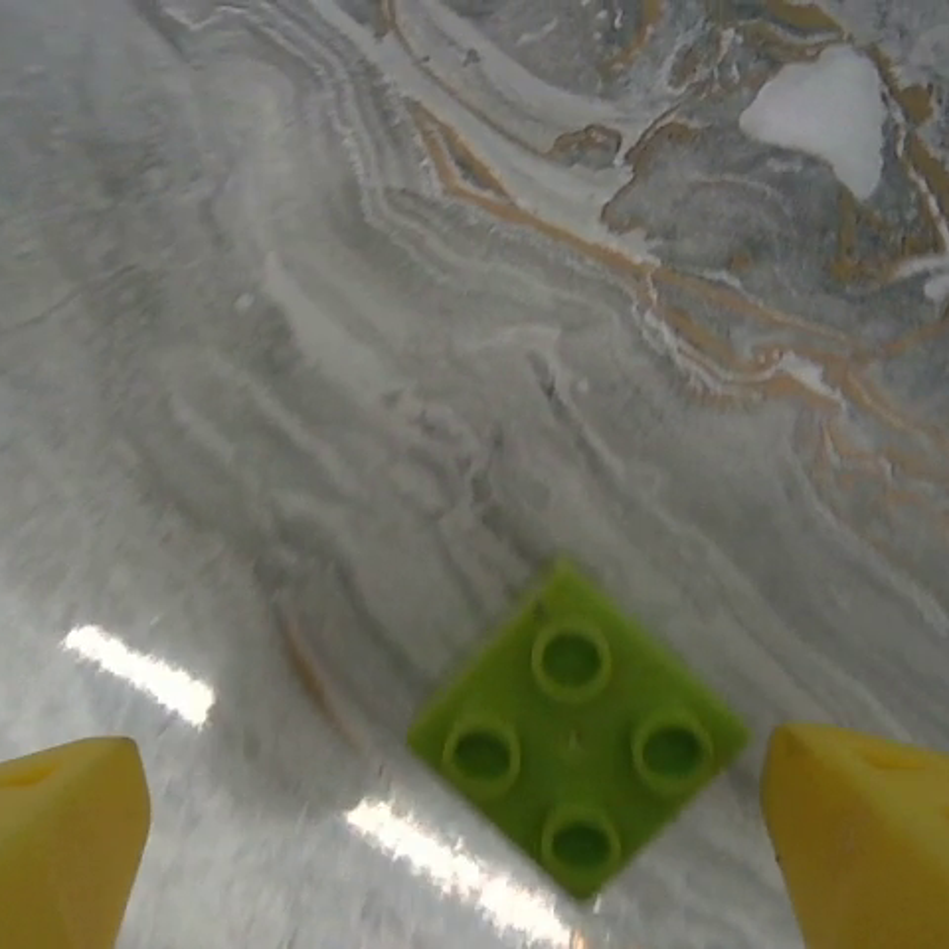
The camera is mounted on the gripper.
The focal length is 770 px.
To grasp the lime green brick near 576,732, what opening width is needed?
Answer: ~3.1 centimeters
